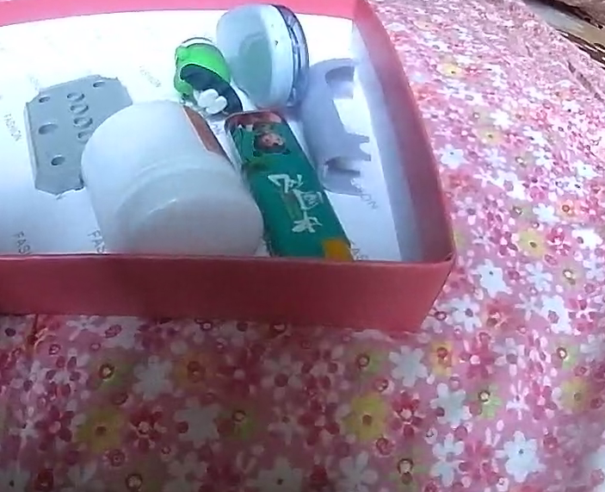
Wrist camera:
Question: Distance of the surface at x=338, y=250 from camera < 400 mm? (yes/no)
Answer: Yes.

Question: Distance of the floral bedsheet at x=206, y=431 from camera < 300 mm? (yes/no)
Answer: Yes.

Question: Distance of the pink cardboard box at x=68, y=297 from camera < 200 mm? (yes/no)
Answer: Yes.

